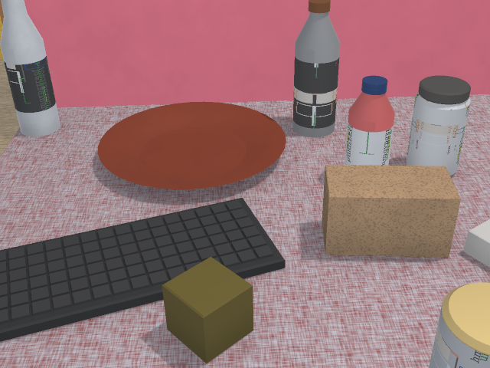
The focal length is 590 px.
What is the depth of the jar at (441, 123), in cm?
72.1
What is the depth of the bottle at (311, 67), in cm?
83.1
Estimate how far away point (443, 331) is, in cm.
41.8
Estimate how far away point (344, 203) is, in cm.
61.1
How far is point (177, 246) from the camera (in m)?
0.64
